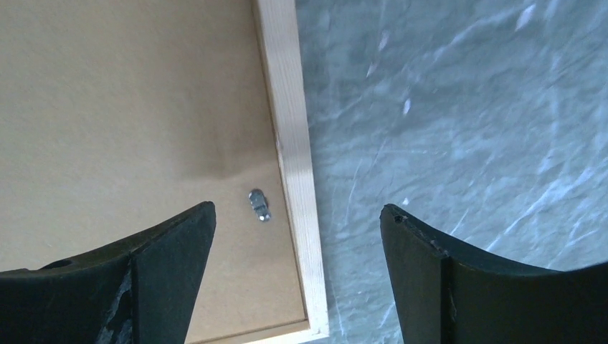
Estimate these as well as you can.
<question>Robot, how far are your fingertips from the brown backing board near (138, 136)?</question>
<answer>The brown backing board near (138, 136) is 0.085 m away.</answer>
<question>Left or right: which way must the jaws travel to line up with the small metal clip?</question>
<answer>Looks like left.</answer>
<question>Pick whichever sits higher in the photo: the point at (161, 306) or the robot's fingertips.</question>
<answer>The robot's fingertips are higher in the photo.</answer>
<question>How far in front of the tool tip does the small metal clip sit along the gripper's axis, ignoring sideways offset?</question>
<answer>Close to 0.019 m.</answer>
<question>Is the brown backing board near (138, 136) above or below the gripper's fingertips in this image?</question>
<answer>The brown backing board near (138, 136) appears above the gripper's fingertips in the image.</answer>
